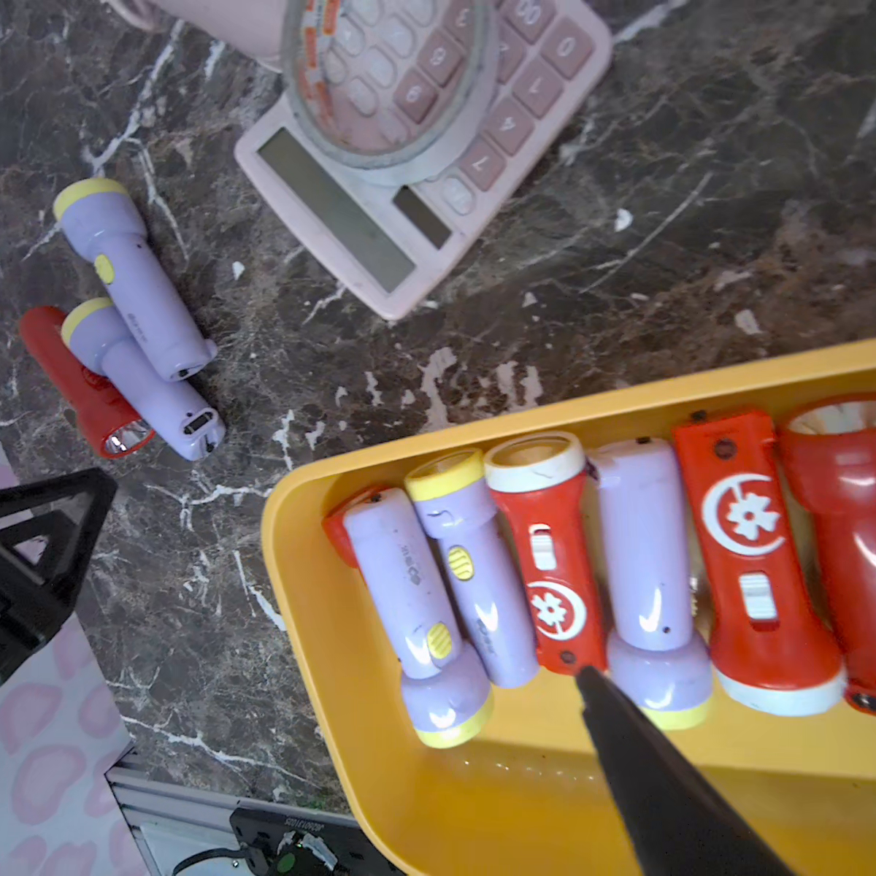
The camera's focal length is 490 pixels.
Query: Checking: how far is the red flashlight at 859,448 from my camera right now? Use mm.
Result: Roughly 169 millimetres.
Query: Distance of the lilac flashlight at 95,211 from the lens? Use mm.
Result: Roughly 308 millimetres.
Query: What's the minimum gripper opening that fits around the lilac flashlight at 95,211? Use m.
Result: Roughly 0.036 metres.
